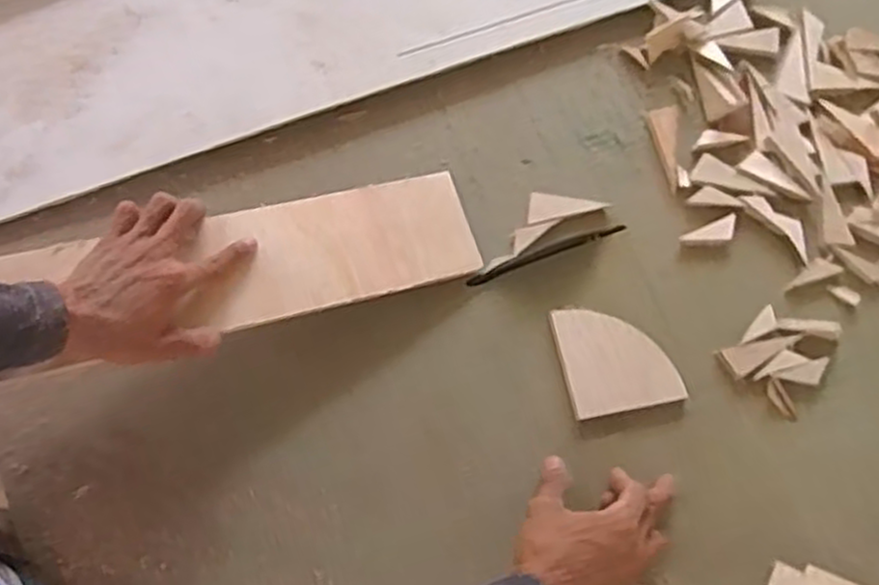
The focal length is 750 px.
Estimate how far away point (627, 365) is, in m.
0.67
